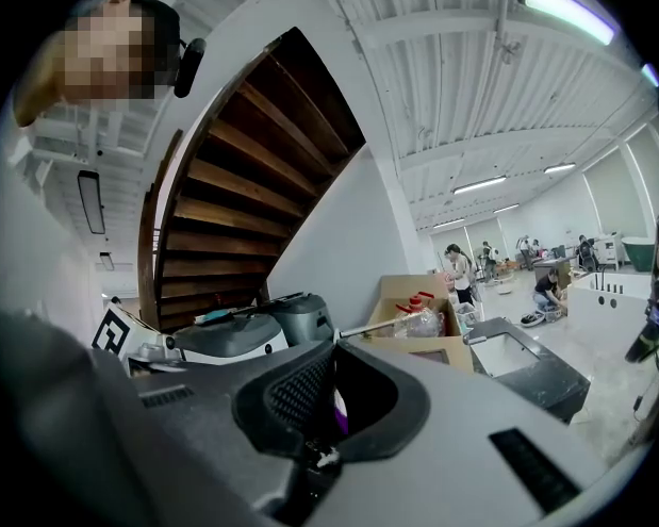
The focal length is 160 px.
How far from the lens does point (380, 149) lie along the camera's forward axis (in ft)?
4.627

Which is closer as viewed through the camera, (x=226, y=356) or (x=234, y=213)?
(x=226, y=356)

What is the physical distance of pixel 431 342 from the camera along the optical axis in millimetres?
633

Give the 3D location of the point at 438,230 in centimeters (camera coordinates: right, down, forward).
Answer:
(329.8, -100.6, 427.5)

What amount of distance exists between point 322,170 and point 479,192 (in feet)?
13.604

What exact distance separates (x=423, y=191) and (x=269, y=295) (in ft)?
11.411

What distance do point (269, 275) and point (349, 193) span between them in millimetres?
1387

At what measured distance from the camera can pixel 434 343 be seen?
2.045 ft

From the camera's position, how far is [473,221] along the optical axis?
347.4 cm

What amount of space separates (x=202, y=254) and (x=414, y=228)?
8.194ft

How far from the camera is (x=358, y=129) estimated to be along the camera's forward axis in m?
1.289

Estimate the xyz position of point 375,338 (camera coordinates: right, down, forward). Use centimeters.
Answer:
(23.6, 38.9, 77.7)

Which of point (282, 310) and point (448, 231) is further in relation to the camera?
point (448, 231)

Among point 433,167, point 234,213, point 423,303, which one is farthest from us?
point 433,167

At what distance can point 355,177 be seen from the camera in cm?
153.8

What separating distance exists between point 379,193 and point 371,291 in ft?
3.168

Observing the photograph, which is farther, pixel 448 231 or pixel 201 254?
pixel 448 231

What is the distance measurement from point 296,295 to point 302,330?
429mm

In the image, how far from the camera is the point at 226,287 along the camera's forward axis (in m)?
1.646

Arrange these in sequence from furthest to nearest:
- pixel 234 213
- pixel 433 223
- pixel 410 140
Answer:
pixel 433 223
pixel 410 140
pixel 234 213

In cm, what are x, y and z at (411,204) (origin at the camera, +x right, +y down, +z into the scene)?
(197.0, -141.6, 349.1)

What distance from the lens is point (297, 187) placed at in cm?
140.2

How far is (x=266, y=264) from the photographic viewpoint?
1.963m
